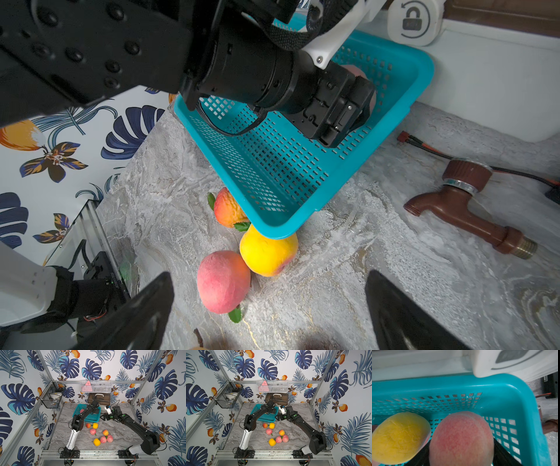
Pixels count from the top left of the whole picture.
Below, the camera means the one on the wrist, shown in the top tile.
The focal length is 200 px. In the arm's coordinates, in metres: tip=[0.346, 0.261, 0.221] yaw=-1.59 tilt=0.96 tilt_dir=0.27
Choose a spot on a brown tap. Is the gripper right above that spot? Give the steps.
Brown tap: pixel (464, 205)
Going straight down, the gripper lands at: (329, 275)
Offset right in the image ≈ 0.160 m
Offset up in the image ≈ 0.067 m
Image right, in the arm's axes = (cos(yaw), sin(yaw)) = (cos(-1.59), sin(-1.59)) = (-0.019, -1.000)
Image up, in the arm's axes = (-sin(yaw), cos(yaw)) = (1.000, -0.019)
Move = offset right · image right + offset up · image up = 0.160 · (-0.019, -1.000) + 0.067 · (1.000, -0.019) = (0.064, -0.161) m
Target = tip + move = (0.346, 0.261) + (0.064, -0.161) = (0.410, 0.100) m
Distance to move = √(0.064² + (-0.161)²) = 0.173 m
Lined up (within 0.02 m)? 0.173 ≥ 0.02, so no
